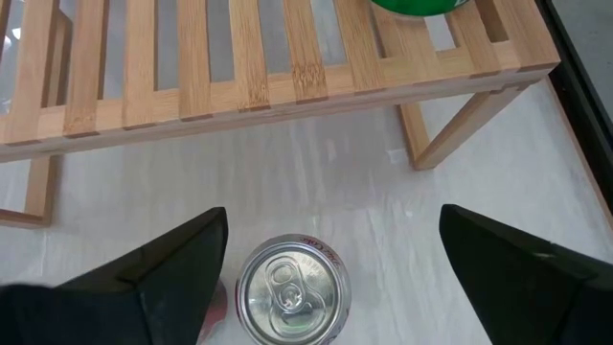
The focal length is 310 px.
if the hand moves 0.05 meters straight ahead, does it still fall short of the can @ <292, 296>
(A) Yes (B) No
(B) No
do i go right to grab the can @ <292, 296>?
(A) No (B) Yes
(A) No
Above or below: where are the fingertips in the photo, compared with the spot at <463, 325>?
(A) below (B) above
(B) above
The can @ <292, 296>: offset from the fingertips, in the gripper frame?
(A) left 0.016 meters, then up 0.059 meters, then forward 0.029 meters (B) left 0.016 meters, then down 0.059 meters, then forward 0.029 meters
(B) left 0.016 meters, then down 0.059 meters, then forward 0.029 meters
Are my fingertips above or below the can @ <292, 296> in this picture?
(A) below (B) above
(B) above
